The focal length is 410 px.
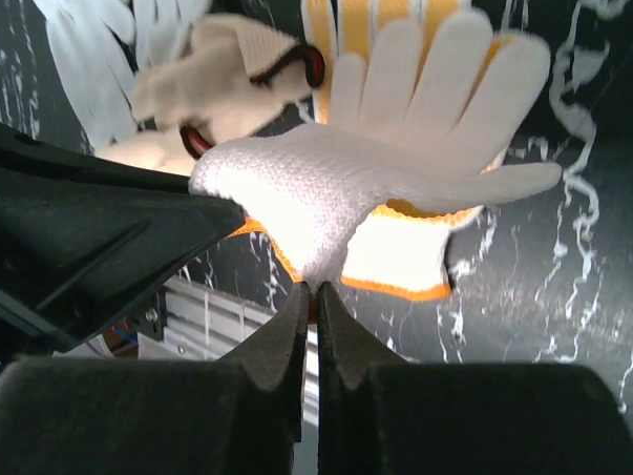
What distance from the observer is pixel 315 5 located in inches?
11.00

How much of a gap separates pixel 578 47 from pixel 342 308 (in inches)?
7.71

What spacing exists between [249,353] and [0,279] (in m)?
0.107

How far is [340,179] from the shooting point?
144mm

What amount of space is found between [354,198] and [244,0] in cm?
25.3

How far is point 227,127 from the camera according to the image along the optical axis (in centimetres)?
33.3

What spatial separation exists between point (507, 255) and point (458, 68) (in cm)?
11.4

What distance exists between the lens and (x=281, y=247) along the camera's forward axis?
6.07 inches

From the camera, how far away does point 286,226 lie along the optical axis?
149 millimetres

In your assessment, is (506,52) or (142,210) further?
(506,52)

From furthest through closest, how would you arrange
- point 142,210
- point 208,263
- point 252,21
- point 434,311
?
point 208,263 > point 252,21 > point 434,311 > point 142,210

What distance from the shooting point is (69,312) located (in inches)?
6.14

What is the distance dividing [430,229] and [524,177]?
0.076 metres

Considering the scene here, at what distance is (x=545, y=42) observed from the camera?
0.214 meters

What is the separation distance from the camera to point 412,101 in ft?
0.802

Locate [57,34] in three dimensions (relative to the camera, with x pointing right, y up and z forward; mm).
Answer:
(-282, 221, 447)

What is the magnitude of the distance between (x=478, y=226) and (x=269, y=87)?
0.169 meters

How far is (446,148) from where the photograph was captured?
23.4 centimetres

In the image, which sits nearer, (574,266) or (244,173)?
(244,173)

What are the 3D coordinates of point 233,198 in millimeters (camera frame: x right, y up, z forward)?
(-32, 15, 162)

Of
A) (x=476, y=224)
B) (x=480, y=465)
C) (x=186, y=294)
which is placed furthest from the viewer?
(x=186, y=294)

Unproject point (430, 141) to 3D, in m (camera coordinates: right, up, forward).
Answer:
(0.067, 0.056, 0.241)

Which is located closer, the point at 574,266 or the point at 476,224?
the point at 574,266
